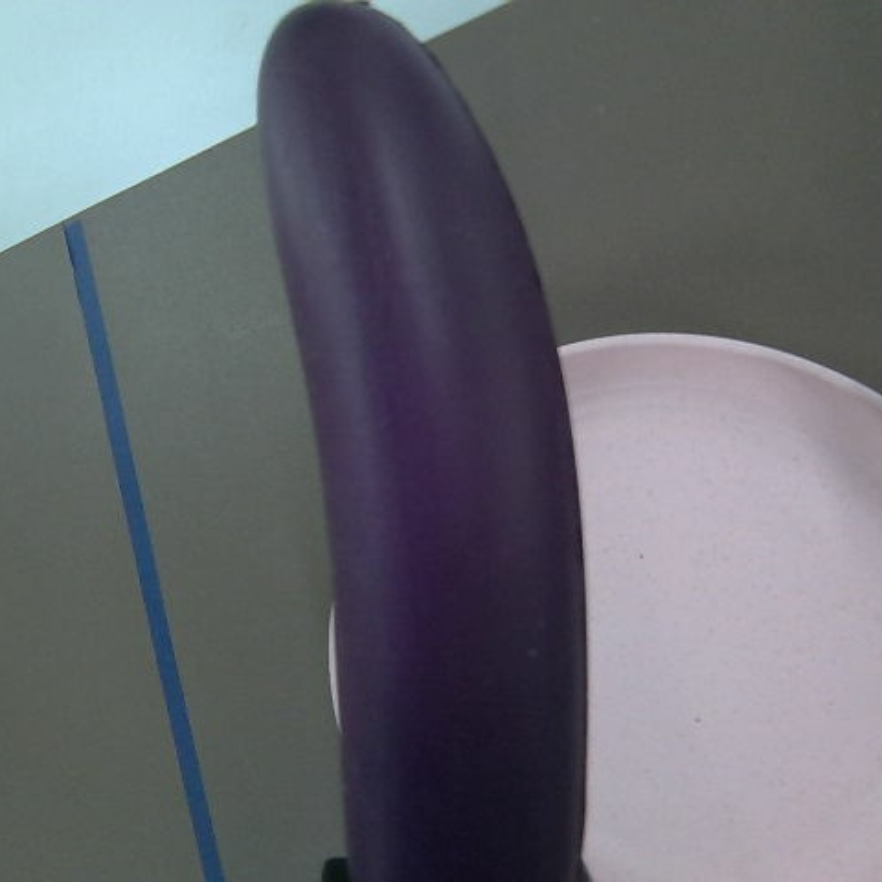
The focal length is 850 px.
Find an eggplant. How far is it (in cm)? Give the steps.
Position in the image: (418, 304)
Edges: (321, 457), (569, 427)
Size in pixels = √((569 − 321)² + (457 − 427)²) = 250 px
Actual size ≈ 2.9 cm
Depth = focal length × actual size / size in pixels = 850 × 2.9 / 250 = 9.9 cm
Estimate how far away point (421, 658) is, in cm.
9.1
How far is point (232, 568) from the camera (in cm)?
33.6
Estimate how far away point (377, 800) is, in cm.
9.9
